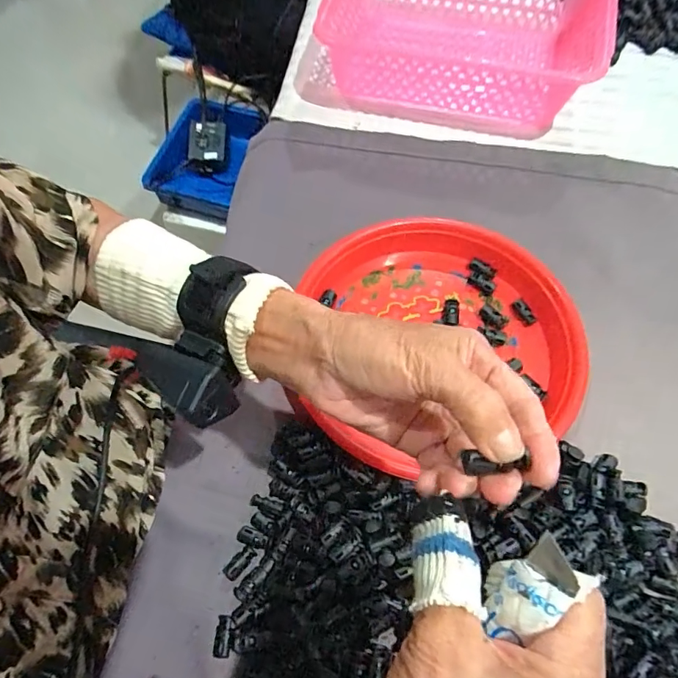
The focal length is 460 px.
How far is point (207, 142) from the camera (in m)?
0.886
